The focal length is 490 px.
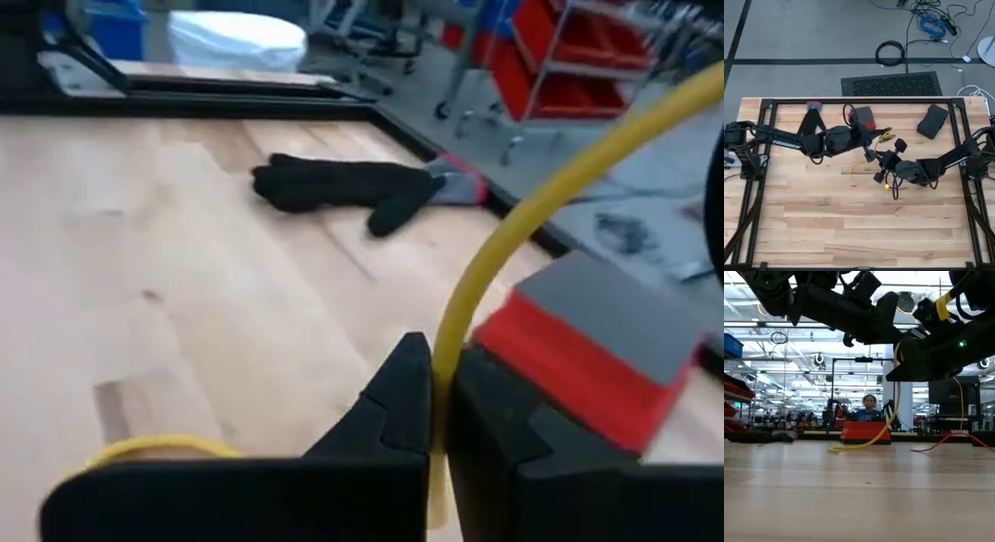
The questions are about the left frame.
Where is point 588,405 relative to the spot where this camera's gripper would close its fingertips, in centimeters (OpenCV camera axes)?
(10.5, 5.3, 14.5)

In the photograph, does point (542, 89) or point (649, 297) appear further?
point (542, 89)

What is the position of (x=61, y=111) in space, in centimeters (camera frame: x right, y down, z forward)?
(-26.8, -14.2, 44.8)

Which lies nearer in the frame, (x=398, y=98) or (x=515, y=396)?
(x=515, y=396)

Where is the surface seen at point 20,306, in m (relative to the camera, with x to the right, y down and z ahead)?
(-0.177, 0.018, 0.261)

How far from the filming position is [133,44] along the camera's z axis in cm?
162.6

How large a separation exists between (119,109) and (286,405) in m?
0.371

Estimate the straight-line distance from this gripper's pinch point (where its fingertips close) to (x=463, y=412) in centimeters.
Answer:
2.9

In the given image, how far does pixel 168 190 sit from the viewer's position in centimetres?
38.6

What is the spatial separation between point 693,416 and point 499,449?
30.8 centimetres

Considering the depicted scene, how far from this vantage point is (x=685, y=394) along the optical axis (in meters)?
0.312

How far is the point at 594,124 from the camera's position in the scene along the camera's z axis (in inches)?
125.09

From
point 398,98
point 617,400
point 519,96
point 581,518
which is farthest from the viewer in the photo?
point 398,98

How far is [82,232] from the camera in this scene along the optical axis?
0.322 meters

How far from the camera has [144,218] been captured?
0.348 metres

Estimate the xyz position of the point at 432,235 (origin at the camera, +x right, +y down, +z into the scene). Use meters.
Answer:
(0.060, -0.030, 0.415)

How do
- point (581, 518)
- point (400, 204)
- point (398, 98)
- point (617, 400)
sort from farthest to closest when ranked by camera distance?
point (398, 98), point (400, 204), point (617, 400), point (581, 518)

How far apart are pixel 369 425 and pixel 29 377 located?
0.737ft

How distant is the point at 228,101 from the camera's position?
1.715ft

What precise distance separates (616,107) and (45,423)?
3.745m

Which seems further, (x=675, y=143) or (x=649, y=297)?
(x=675, y=143)

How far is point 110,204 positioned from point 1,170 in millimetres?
82

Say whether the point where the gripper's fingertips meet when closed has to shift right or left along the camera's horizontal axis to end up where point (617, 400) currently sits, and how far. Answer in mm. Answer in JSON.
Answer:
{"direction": "right", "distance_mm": 116}

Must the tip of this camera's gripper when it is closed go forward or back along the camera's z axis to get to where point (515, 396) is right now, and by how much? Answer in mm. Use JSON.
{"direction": "back", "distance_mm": 34}

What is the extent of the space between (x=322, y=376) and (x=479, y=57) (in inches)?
130.76

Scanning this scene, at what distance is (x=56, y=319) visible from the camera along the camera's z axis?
0.259 meters

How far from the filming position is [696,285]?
6.991ft
